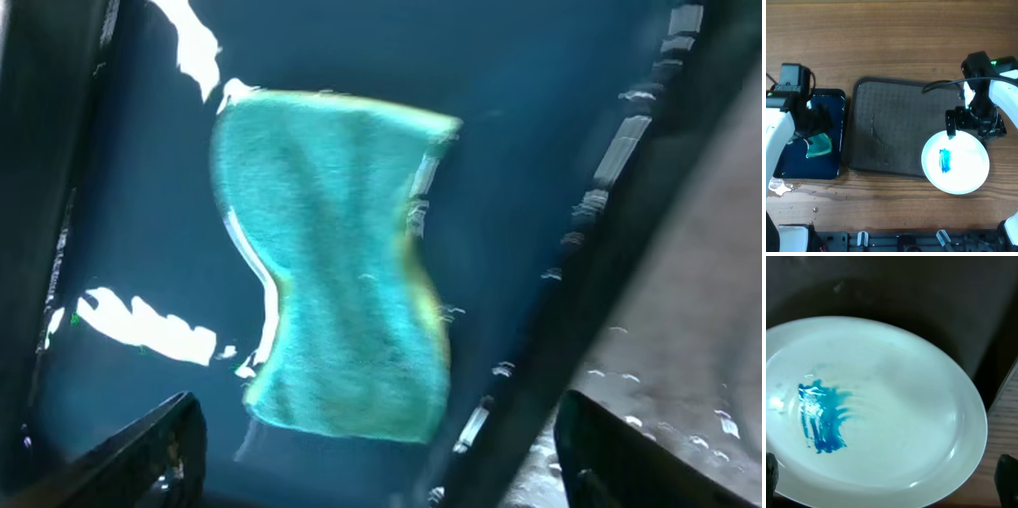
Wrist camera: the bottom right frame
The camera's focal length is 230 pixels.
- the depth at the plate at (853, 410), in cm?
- roughly 16 cm
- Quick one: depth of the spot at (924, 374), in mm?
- roughly 142 mm
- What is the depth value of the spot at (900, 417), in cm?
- roughly 17 cm
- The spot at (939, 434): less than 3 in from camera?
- no
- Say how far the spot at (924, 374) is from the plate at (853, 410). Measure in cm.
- roughly 6 cm
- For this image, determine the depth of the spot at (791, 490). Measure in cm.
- roughly 19 cm
